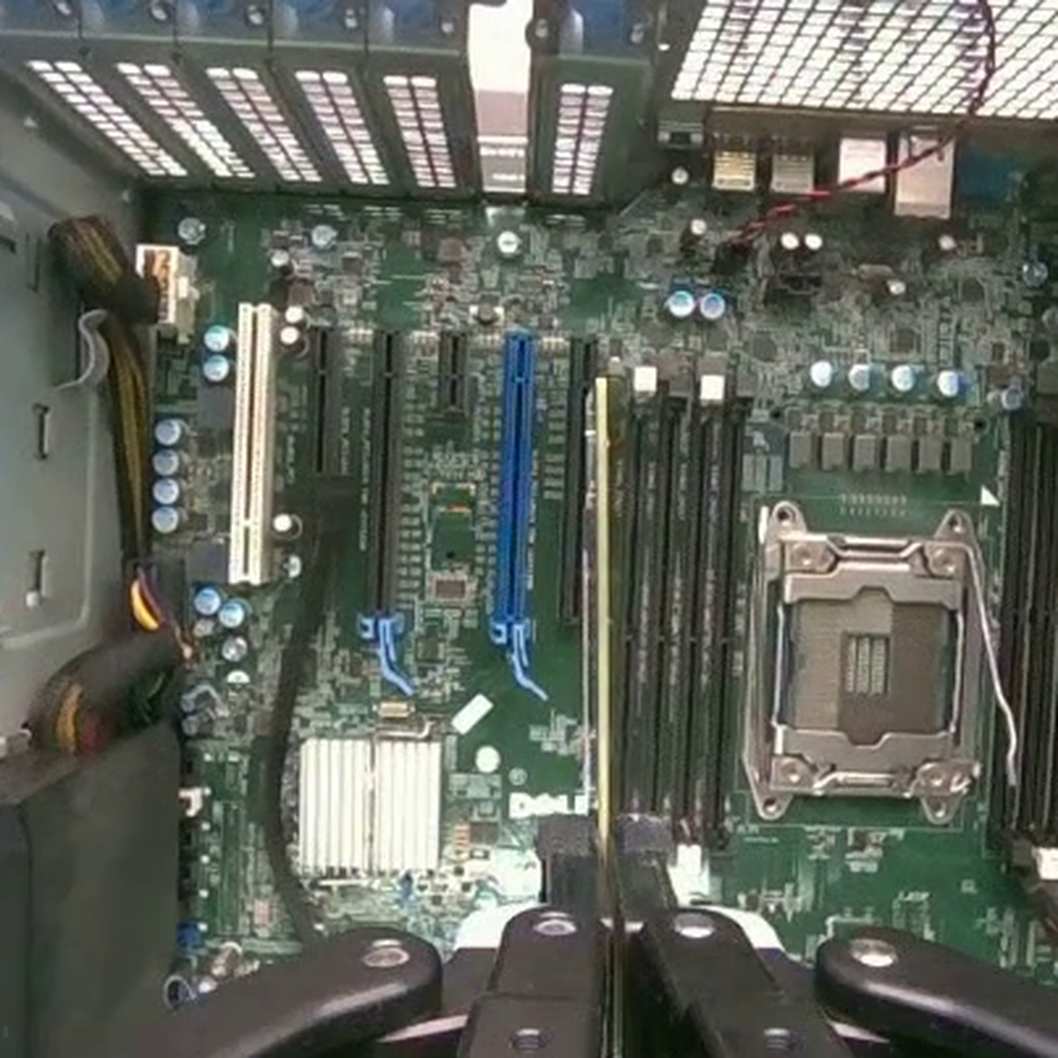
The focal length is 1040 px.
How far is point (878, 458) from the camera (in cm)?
33.2
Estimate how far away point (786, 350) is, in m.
0.33
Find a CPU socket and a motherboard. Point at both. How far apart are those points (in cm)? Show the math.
CPU socket: at (865, 626), depth ≈ 33.3 cm
Motherboard: at (634, 507), depth ≈ 33.1 cm
Offset in the image plane ≈ 8.4 cm
Depth offset = 33.3 − 33.1 = 0.2 cm
Straight-line distance = √(offset in the image plane² + depth offset²) = √(8.4² + 0.2²) = 8.4 cm
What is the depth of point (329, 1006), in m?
0.09
